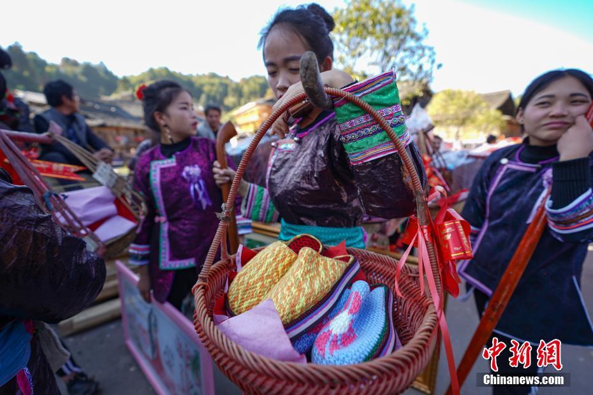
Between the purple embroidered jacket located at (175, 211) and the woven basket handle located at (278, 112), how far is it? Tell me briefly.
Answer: Around 817 millimeters.
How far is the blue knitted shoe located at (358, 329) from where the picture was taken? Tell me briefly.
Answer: Looks like 592 millimeters.
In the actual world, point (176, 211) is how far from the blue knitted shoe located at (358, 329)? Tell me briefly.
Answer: About 922 millimeters apart.
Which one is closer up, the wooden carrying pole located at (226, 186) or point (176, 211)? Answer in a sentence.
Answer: I'd say the wooden carrying pole located at (226, 186).
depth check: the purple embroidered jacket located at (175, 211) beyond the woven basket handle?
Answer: Yes.
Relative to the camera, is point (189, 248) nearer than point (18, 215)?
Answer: No.
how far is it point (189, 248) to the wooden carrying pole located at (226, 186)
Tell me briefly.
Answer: About 363 millimeters apart.
